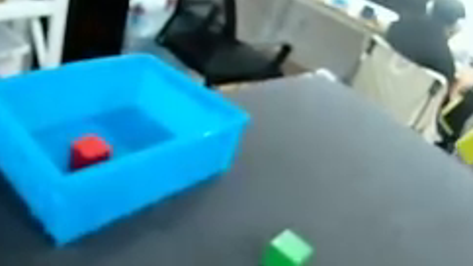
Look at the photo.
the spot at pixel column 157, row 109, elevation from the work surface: 1.9 centimetres
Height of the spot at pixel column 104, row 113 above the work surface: 0.0 centimetres
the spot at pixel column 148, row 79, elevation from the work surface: 4.5 centimetres
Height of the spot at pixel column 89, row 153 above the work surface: 3.1 centimetres
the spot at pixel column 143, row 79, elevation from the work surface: 4.2 centimetres
